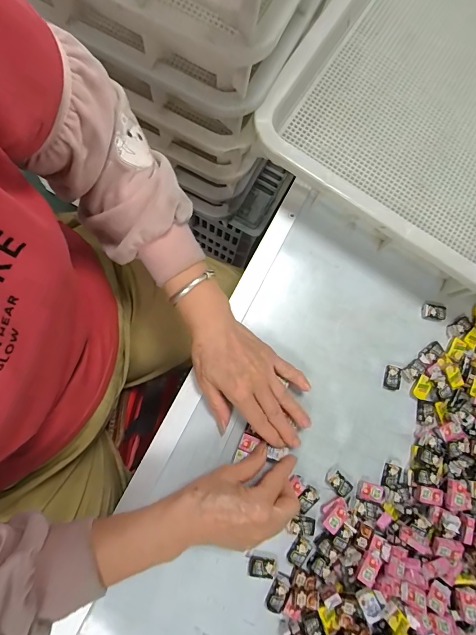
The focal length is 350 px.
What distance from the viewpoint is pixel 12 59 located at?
0.641ft

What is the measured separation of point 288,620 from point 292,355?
26.6cm

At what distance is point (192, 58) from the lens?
35.4 centimetres

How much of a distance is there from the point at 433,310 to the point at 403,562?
27.9cm

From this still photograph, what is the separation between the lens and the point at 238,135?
42.5 cm

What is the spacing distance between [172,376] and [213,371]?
2.224ft

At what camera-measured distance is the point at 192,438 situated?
37.9cm

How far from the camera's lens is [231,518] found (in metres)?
0.304

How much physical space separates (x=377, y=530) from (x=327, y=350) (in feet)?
0.653

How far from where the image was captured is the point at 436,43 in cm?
58.4

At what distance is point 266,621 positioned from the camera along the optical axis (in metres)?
0.352

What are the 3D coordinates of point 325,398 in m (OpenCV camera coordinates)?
(0.101, 0.094, 0.403)

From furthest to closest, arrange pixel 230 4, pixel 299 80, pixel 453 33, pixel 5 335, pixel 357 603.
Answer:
pixel 453 33
pixel 299 80
pixel 357 603
pixel 230 4
pixel 5 335

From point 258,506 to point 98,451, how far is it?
0.265 m

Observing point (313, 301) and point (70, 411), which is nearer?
point (70, 411)

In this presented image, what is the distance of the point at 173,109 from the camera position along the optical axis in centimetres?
43.0

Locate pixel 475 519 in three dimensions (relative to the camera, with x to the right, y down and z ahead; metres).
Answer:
(0.250, 0.212, 0.366)

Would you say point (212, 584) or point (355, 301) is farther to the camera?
point (355, 301)

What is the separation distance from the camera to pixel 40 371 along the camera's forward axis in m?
0.271

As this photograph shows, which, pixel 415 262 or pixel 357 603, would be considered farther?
pixel 415 262

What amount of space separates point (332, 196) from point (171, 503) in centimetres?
34.7

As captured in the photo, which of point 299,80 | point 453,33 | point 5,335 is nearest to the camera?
point 5,335

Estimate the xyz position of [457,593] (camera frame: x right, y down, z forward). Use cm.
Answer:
(22.1, 27.7, 34.9)
